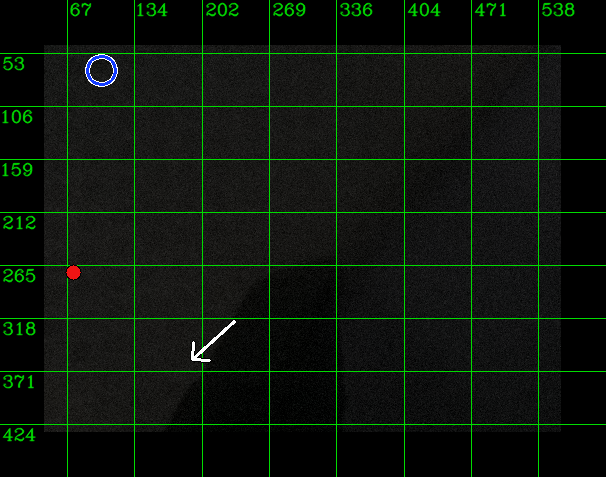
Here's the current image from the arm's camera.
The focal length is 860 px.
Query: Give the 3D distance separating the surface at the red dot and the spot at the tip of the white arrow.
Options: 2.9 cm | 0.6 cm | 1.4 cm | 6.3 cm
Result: 2.9 cm
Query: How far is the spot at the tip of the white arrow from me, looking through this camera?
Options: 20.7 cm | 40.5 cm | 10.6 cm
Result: 10.6 cm
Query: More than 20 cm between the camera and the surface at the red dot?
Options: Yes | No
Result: No
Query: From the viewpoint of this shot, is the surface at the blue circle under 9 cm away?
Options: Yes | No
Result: No
